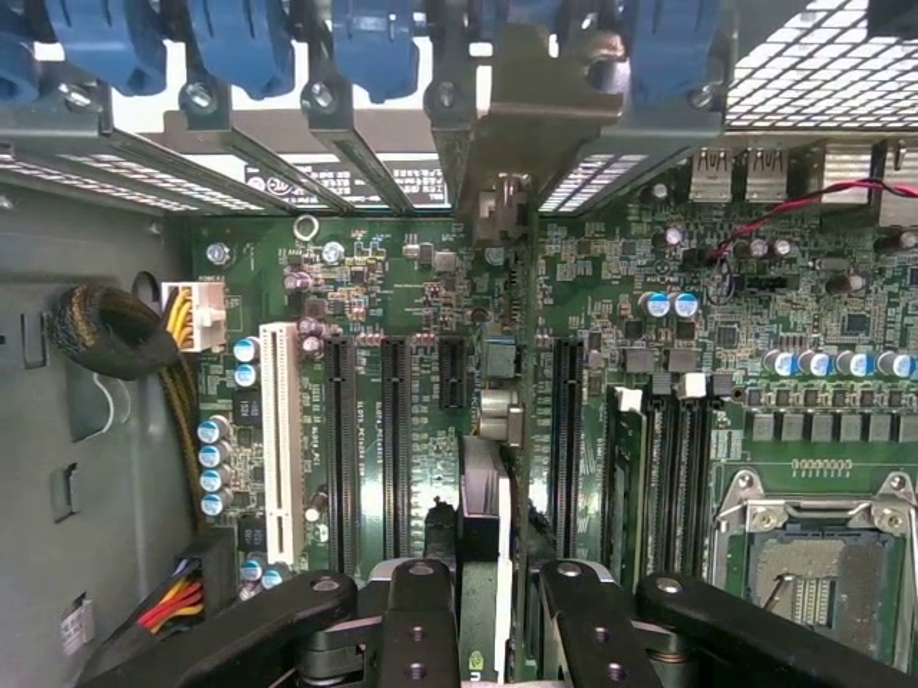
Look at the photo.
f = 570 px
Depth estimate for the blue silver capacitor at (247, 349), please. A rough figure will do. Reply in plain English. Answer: 20 cm or so.
